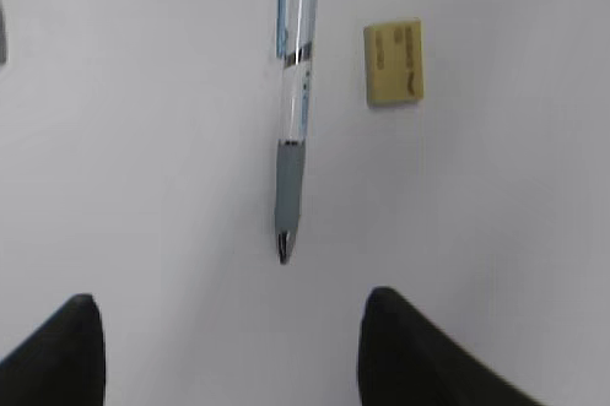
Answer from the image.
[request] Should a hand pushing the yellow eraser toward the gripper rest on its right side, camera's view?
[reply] yes
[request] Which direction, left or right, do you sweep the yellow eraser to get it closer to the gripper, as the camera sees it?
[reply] left
